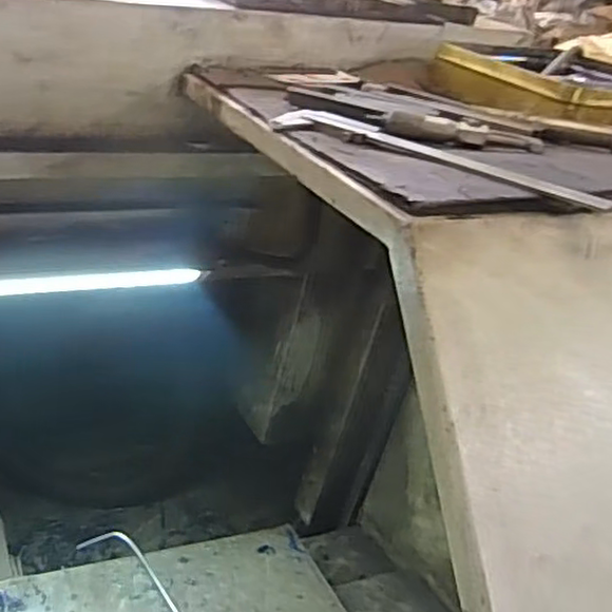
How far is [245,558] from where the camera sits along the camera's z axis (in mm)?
942

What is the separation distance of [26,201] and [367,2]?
395 millimetres

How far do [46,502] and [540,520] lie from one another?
1.030 m

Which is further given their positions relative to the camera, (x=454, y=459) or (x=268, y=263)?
(x=268, y=263)

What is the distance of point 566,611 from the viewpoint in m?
0.397

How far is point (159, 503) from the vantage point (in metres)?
1.264

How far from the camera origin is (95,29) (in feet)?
1.918

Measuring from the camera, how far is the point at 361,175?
44.2 cm

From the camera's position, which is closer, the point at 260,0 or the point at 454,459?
the point at 454,459

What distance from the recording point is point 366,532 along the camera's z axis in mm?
1187

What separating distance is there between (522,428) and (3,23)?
49.6 centimetres

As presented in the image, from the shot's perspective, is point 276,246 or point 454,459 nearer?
point 454,459

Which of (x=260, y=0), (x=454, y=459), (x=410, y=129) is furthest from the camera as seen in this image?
(x=260, y=0)

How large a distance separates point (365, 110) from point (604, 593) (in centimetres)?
35.9

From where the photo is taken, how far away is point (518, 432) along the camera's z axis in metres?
0.405

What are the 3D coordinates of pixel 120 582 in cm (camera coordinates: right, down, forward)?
(-23.7, 35.1, 83.4)

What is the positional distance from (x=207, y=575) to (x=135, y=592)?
0.103 m

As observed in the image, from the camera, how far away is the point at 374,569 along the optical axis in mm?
1080

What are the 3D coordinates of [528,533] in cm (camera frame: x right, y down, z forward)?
(11.0, 12.0, 39.3)

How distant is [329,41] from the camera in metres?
0.705

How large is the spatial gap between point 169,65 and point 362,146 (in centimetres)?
24.3

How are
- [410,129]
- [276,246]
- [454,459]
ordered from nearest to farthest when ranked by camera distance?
1. [454,459]
2. [410,129]
3. [276,246]

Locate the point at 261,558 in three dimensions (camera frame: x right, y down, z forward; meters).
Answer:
(-0.069, 0.348, 0.951)
